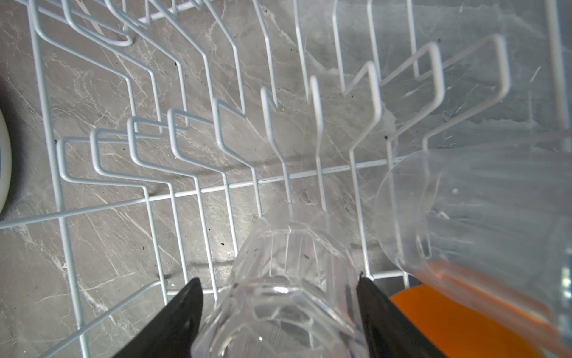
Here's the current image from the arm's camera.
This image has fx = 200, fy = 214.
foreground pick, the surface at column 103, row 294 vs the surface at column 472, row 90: The surface at column 472, row 90
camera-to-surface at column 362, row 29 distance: 16.6 cm
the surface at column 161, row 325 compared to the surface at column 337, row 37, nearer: The surface at column 161, row 325
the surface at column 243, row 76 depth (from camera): 18.4 cm
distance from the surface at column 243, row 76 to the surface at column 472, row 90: 18.7 cm
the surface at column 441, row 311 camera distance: 12.5 cm
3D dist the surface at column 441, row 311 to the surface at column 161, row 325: 15.6 cm
